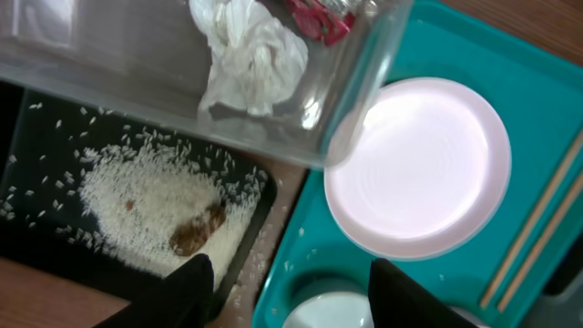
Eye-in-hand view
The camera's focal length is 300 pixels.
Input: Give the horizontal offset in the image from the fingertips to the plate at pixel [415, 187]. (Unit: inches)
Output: 5.2 inches right.
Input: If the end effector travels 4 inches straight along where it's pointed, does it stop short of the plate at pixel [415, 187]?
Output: Yes.
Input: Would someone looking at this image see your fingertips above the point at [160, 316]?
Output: Yes.
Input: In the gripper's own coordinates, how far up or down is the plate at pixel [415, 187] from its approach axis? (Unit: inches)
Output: 3.4 inches down.
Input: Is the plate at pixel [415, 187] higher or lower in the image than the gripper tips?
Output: Higher.
